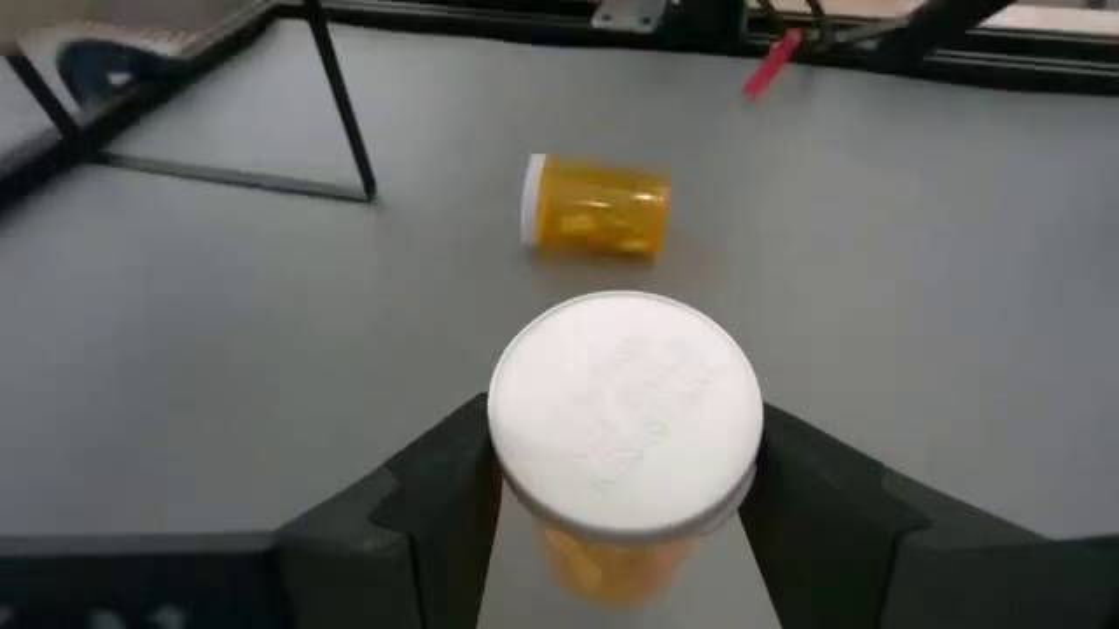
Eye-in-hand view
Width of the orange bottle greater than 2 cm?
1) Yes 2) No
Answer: 1) Yes
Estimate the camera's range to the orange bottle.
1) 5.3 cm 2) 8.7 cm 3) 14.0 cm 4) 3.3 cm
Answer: 2) 8.7 cm
